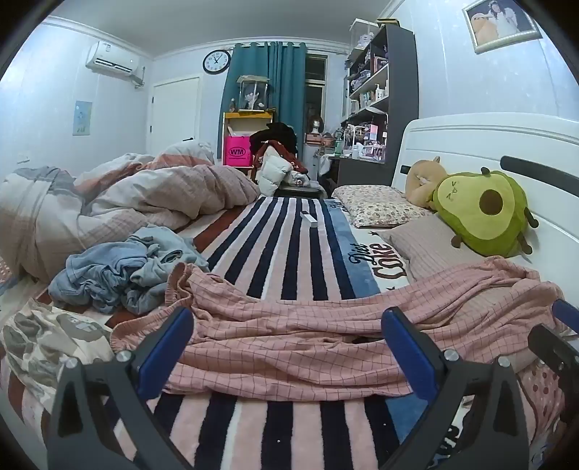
What's the depth of the spot at (303, 156) in this frame?
around 115.0 in
Can you tell how far the spot at (207, 337) is from the camera?
around 11.7 in
The spot at (142, 99) — depth?
around 94.0 in
How much farther off is the spot at (253, 55) than the spot at (208, 421)?
around 80.8 in
How do the spot at (120, 165) and the spot at (426, 286) compare, which is closer to the camera?
the spot at (426, 286)
